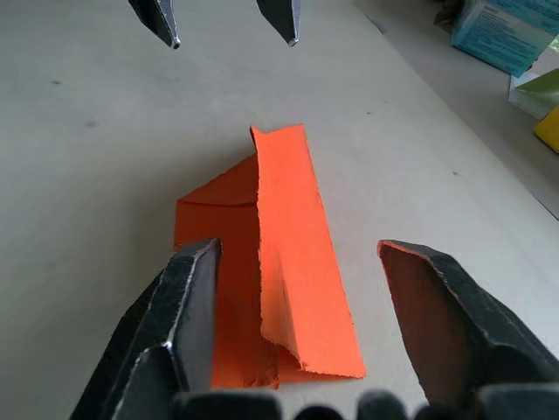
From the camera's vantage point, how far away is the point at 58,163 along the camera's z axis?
142 mm

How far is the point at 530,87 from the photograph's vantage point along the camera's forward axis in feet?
1.045

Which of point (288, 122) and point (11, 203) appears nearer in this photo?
point (11, 203)

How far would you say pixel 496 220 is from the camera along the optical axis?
0.193 metres

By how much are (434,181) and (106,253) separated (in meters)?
0.174

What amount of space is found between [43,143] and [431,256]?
15.7 centimetres

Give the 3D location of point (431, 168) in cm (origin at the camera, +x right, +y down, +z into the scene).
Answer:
(9.1, -2.3, 20.7)

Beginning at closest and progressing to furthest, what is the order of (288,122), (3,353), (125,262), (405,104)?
(3,353) < (125,262) < (288,122) < (405,104)

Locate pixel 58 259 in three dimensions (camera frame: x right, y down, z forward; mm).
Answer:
(-76, 18, 117)

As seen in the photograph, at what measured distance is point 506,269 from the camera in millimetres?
170

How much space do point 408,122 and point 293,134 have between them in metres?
0.103

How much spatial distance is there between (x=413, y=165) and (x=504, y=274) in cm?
7.5

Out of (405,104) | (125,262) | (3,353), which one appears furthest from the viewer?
(405,104)

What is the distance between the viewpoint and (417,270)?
8.1cm

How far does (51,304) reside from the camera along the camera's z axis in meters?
0.107

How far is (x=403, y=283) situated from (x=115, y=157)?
0.130 m

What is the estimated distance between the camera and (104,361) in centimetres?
5.8

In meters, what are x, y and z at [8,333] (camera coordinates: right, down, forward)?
(-0.079, 0.037, 0.098)

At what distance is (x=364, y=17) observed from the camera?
0.344 m

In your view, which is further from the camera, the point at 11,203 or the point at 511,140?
the point at 511,140

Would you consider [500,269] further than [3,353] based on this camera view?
Yes

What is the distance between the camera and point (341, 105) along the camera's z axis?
8.86 inches

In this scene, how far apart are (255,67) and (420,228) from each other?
14.9cm
